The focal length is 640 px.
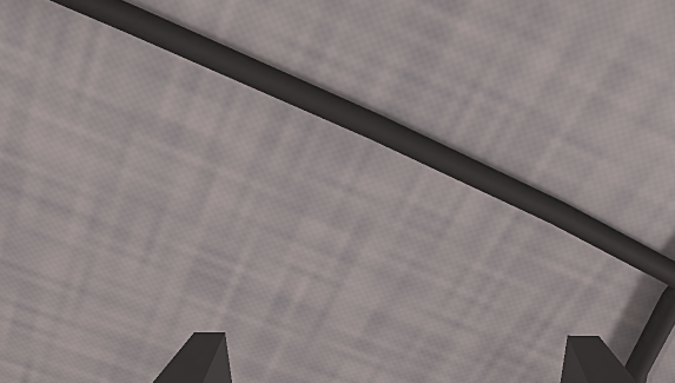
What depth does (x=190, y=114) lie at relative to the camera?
13.3 centimetres

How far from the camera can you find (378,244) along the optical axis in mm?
144

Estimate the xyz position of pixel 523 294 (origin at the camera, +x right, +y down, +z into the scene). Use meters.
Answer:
(0.043, 0.024, 0.146)

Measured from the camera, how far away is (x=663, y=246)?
137 mm

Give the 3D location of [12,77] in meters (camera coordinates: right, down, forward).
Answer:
(-0.065, -0.023, 0.133)

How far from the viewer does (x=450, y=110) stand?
12.7 cm

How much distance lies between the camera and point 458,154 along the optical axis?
0.13m

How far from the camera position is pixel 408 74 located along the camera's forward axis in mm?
125

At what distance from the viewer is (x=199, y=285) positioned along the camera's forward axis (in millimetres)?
154

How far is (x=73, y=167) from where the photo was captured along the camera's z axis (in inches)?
5.59

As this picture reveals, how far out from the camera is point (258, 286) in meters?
0.15
